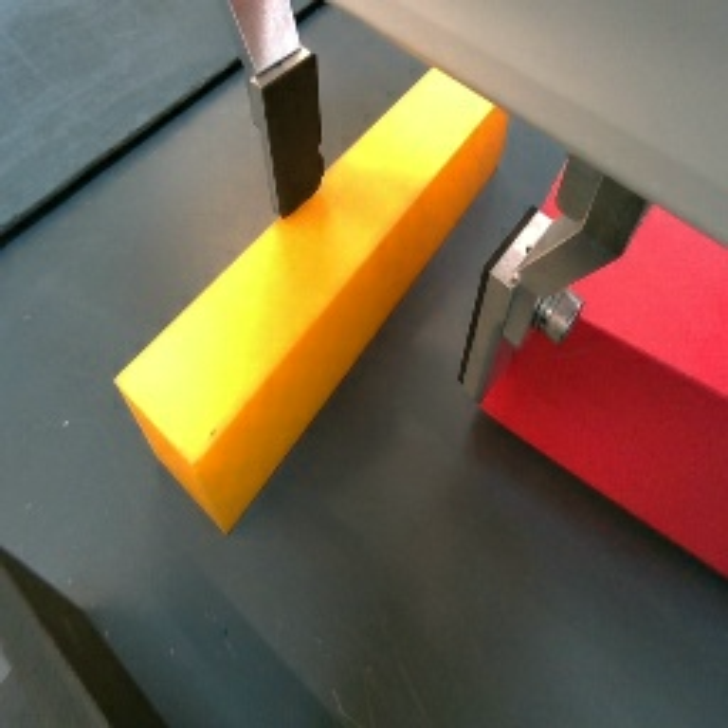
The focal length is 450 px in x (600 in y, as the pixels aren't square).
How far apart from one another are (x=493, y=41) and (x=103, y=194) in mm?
238

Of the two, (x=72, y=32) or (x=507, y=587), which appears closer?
(x=507, y=587)

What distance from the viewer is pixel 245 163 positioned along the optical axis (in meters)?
0.246

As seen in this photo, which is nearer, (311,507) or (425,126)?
(311,507)

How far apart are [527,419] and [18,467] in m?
0.182

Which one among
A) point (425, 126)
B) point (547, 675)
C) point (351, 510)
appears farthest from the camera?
point (425, 126)

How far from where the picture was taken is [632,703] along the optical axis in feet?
0.401

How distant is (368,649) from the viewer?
130 millimetres

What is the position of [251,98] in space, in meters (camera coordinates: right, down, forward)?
(-0.033, -0.064, 0.141)

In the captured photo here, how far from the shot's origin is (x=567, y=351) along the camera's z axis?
0.413 feet

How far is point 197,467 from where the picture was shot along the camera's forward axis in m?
0.121

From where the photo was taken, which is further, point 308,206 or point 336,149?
point 336,149

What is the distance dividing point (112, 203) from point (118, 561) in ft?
0.494

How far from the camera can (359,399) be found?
171 millimetres

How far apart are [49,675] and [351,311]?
4.40 inches

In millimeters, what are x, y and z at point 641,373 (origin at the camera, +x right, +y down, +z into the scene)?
(75, 2, 116)

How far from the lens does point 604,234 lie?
0.081m

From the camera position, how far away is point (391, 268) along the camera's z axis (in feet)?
0.574

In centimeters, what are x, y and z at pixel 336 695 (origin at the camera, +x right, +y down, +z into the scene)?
(-0.5, 7.1, 12.5)

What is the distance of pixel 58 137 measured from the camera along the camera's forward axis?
0.230 metres

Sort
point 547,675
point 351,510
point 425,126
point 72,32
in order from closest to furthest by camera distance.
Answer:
point 547,675
point 351,510
point 425,126
point 72,32

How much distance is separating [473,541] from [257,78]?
12.9 centimetres

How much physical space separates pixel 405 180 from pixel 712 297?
104 mm
